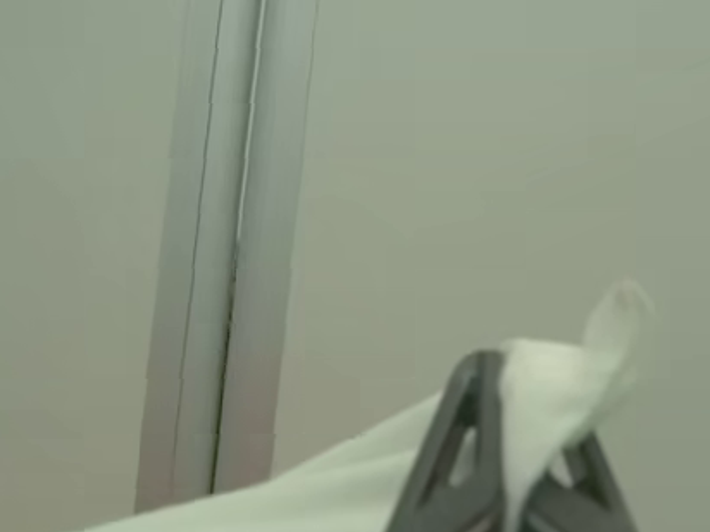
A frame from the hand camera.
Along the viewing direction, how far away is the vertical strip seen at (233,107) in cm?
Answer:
about 50.5 centimeters
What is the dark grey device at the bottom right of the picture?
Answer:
Gripper
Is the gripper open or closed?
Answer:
The gripper is closed.
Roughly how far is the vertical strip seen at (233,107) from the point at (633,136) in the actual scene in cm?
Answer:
about 22.5 centimeters
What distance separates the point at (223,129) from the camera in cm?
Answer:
about 50.3 centimeters
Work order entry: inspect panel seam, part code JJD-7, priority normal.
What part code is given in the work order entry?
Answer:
The part code given is JJD-7.
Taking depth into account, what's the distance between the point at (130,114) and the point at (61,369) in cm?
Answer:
about 14.9 centimeters
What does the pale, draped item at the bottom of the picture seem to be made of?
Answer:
It seems to be made of fabric.
